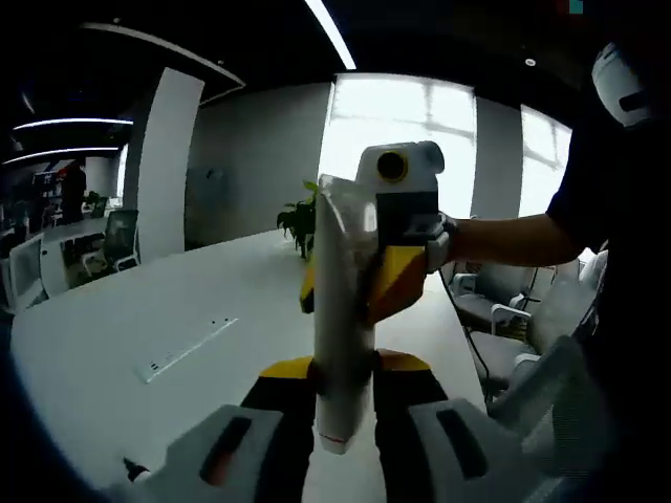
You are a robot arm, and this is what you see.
the potted plant located at (300, 222) distance to camera (feet): 3.2
more distant: the white table located at (157, 314) or the tall white skincare tube located at (343, 314): white table
the surface at (198, 182) camera range (feet): 9.5
estimated depth of the surface at (228, 330) (feet): 1.4
point-to-point distance the white table located at (157, 314)–the tall white skincare tube located at (343, 314) (feet): 1.9
